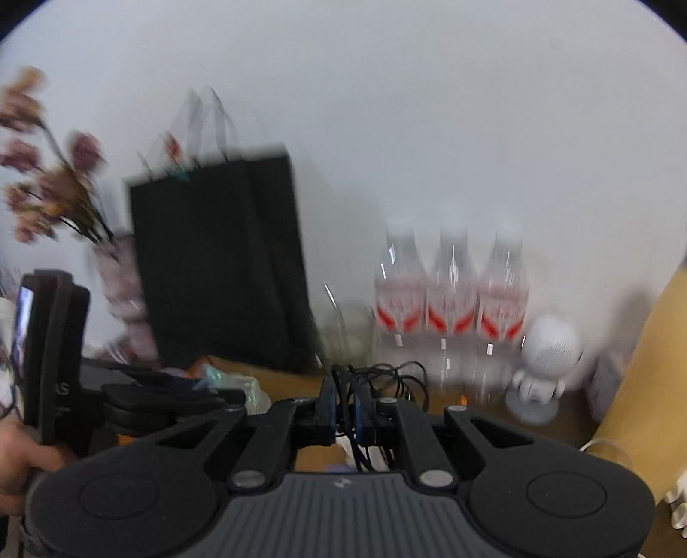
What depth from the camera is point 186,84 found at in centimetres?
36.6

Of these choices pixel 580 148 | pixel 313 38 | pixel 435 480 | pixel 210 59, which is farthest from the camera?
pixel 210 59

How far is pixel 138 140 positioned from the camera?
0.441 m

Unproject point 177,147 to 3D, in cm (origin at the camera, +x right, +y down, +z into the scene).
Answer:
(-23.3, -22.7, 35.8)

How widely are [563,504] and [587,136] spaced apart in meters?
0.387

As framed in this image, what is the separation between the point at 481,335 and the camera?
346 millimetres

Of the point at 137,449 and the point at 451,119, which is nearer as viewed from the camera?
the point at 137,449

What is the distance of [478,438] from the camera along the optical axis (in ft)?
0.225

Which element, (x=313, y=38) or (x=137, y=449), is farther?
(x=313, y=38)

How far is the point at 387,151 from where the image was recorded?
1.112 feet

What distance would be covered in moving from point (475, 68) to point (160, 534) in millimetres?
414

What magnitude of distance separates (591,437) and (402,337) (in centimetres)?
30.2

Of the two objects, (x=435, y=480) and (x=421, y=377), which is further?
(x=421, y=377)

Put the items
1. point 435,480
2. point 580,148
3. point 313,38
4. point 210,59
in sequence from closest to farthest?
point 435,480 < point 580,148 < point 313,38 < point 210,59

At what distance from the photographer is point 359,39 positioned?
10.98 inches

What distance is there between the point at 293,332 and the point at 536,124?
1.332ft

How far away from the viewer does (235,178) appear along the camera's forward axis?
29.8 cm

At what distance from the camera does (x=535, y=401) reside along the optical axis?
1.172ft

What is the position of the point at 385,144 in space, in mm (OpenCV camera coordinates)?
(47, -192, 336)

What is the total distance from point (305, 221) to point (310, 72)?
203 millimetres

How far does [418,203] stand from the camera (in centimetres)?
35.5

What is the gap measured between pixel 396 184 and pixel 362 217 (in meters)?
0.061

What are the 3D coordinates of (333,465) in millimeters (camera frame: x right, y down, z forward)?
(-13, 174, 328)
